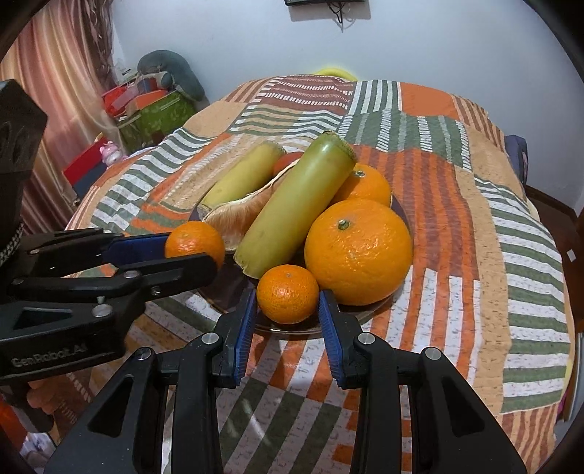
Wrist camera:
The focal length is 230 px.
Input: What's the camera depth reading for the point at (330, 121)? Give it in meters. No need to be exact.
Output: 0.33 m
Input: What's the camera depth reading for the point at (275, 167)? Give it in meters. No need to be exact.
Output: 0.20 m
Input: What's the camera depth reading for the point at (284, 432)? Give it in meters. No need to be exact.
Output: 0.10 m
